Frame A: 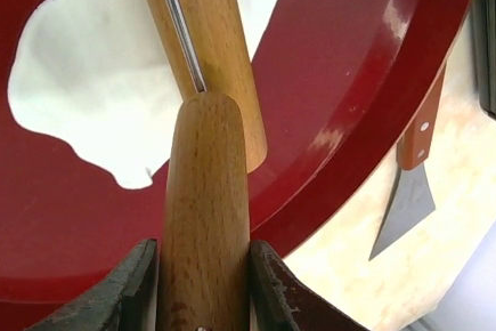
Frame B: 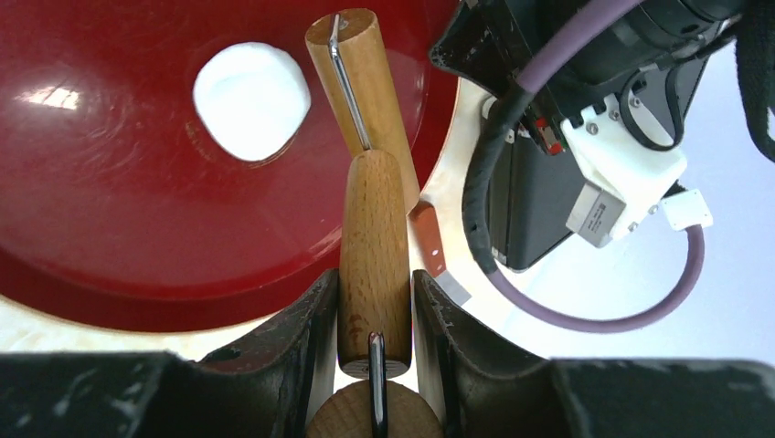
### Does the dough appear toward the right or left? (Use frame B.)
left

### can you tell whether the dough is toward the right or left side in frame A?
left

